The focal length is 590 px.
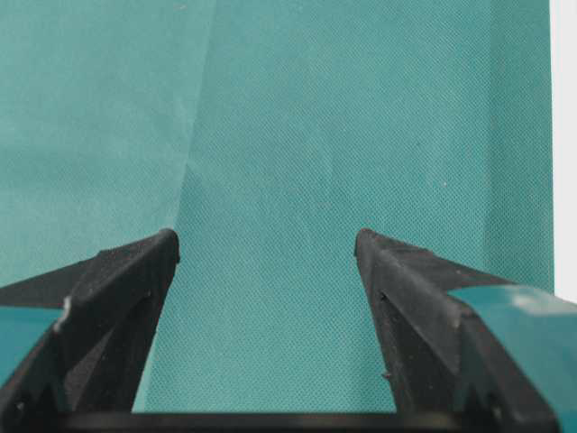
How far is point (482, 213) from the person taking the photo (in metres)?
0.265

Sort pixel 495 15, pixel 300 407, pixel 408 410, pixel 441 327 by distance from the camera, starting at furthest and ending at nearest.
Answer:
pixel 495 15, pixel 300 407, pixel 408 410, pixel 441 327

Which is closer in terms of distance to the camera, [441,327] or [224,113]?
[441,327]

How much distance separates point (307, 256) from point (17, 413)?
18.7cm

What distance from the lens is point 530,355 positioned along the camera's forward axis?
0.260ft

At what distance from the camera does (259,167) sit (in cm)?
27.3

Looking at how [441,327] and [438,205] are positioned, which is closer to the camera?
[441,327]

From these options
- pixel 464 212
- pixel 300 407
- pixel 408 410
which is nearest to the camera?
pixel 408 410

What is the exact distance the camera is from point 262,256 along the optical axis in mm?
261

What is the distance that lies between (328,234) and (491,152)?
87mm

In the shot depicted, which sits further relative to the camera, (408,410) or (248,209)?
(248,209)

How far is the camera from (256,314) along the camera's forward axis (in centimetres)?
25.4

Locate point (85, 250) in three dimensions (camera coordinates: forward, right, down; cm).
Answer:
(26.3, -9.0, 1.1)

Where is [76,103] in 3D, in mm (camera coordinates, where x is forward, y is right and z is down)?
(283, -101, -59)

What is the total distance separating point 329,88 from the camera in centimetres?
28.4

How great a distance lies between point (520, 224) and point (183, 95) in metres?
0.169

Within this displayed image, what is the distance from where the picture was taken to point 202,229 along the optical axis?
265 millimetres

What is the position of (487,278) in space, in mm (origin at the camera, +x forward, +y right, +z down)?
(108, 37, 10)

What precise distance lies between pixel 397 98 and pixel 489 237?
0.079m

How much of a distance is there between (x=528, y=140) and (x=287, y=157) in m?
0.114

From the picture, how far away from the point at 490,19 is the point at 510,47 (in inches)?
0.71

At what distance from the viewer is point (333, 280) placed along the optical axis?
0.846 ft

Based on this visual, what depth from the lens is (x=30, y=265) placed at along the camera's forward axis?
0.261m
